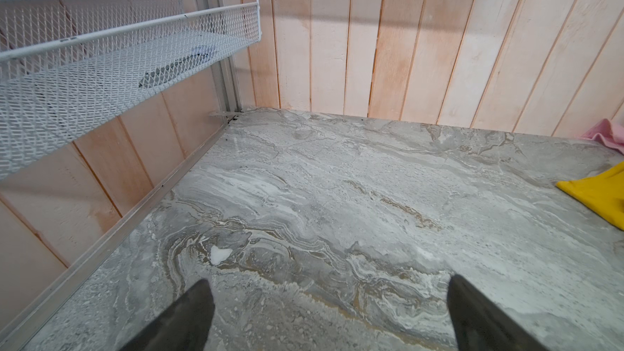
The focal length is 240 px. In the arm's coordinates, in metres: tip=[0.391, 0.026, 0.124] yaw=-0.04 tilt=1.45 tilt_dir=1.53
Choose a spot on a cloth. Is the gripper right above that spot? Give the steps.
Cloth: pixel (610, 195)
Where the gripper would land: below the image
Offset right in the image ≈ 0.356 m
Offset up in the image ≈ 0.167 m
Image right, in the arm's axes = (cos(yaw), sin(yaw)) = (cos(-0.04), sin(-0.04)) = (0.999, -0.040)
Image up, in the arm's axes = (-sin(yaw), cos(yaw)) = (0.040, 0.999)
Move = offset right × image right + offset up × image up = 0.356 × (0.999, -0.040) + 0.167 × (0.040, 0.999) = (0.362, 0.153) m
New position = tip + move = (0.391, 0.026) + (0.362, 0.153) = (0.753, 0.179) m
Length of the move = √(0.362² + 0.153²) = 0.393 m
Lined up (within 0.02 m)? 0.393 ≥ 0.02, so no
